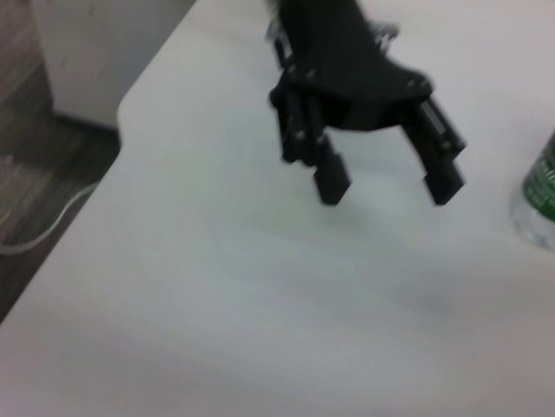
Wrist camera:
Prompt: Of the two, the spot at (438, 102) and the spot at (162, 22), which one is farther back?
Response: spot at (162, 22)

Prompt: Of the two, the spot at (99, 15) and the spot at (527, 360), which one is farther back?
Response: spot at (99, 15)

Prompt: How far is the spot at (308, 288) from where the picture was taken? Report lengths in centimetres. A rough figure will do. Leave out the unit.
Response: 37

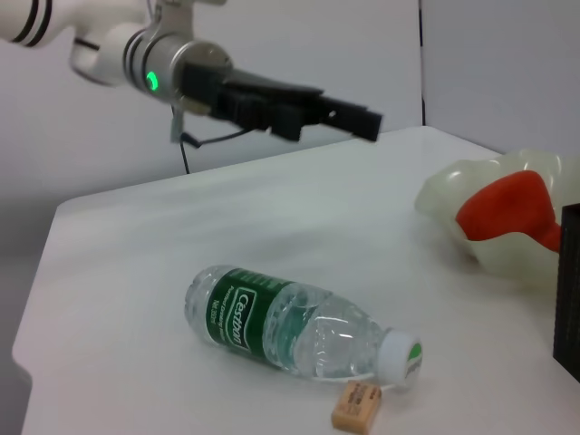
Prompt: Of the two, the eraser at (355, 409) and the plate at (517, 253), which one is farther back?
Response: plate

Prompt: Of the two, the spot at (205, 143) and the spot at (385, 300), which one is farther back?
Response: spot at (205, 143)

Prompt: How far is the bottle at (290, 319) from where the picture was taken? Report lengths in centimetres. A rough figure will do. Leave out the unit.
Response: 36

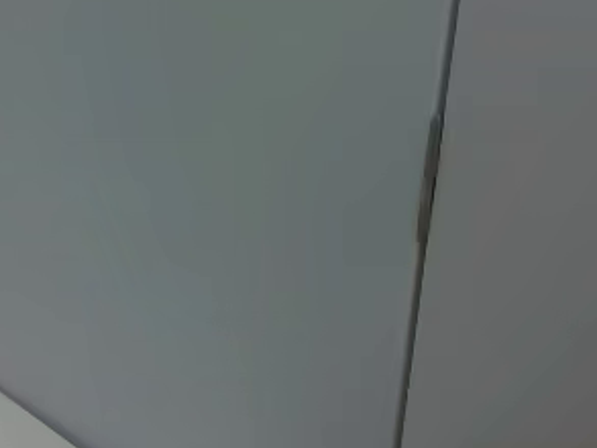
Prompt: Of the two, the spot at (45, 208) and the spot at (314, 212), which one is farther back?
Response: spot at (45, 208)

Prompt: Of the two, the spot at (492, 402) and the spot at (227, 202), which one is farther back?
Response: spot at (227, 202)

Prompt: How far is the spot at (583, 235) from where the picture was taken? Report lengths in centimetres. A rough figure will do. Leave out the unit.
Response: 42

